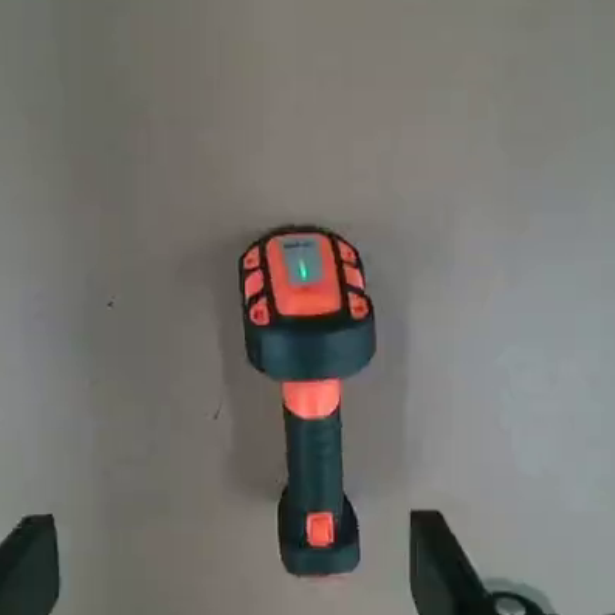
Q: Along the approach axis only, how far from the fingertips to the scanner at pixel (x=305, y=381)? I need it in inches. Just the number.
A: 6.1
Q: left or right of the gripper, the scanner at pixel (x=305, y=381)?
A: right
